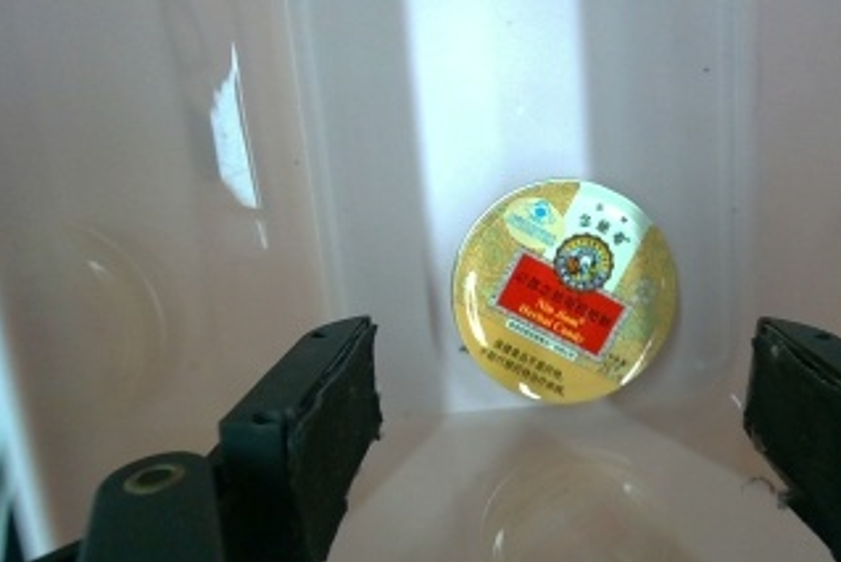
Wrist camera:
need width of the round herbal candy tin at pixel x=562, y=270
around 6.8 centimeters
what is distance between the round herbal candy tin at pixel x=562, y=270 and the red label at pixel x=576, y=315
around 1.4 centimeters
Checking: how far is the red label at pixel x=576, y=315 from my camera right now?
around 17.7 centimeters
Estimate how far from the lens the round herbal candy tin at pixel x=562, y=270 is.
around 17.5 centimeters
